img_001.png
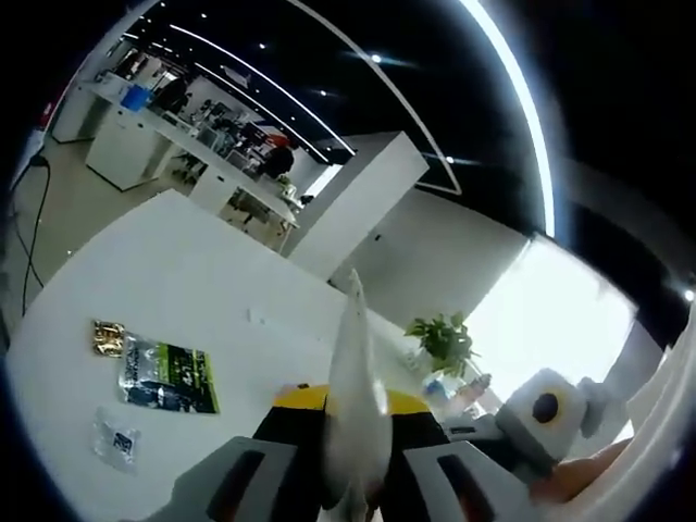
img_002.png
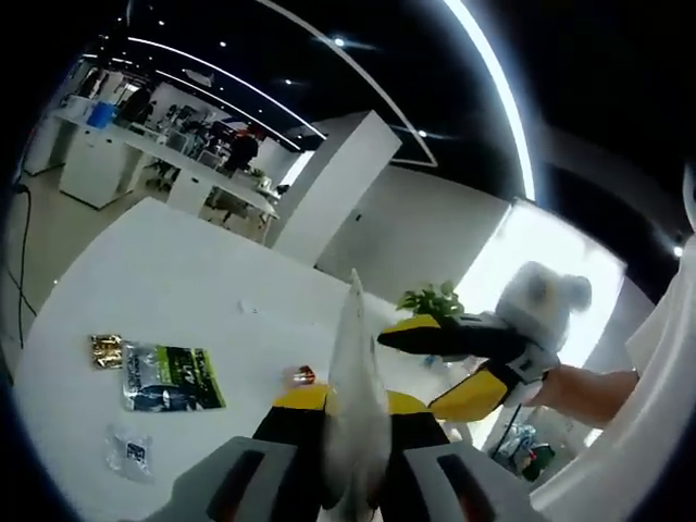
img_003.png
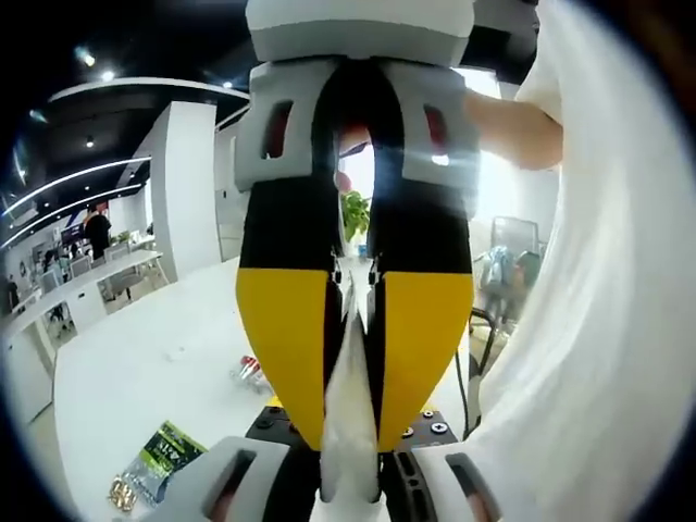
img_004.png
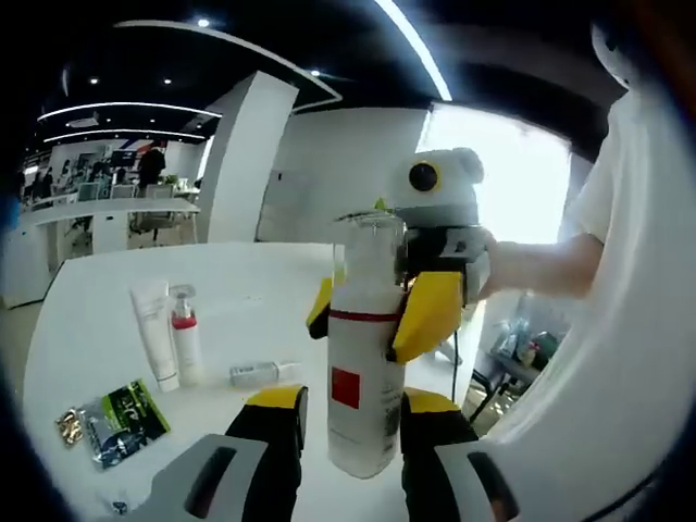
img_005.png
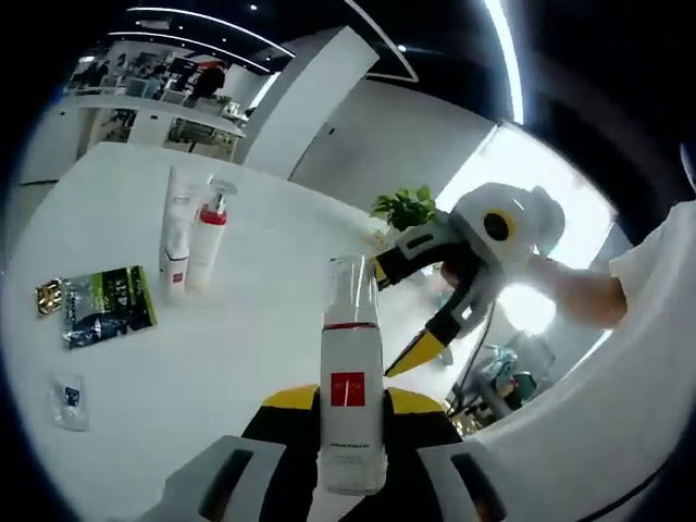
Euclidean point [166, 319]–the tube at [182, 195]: 0.16 m.
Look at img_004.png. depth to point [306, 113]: 2.89 m.
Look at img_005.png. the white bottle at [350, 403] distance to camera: 0.09 m.
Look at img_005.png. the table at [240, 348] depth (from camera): 0.28 m.
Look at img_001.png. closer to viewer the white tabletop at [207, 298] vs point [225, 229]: The white tabletop at [207, 298].
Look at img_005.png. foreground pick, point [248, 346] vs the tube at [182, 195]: The tube at [182, 195].
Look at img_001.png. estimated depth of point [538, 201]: 1.79 m.
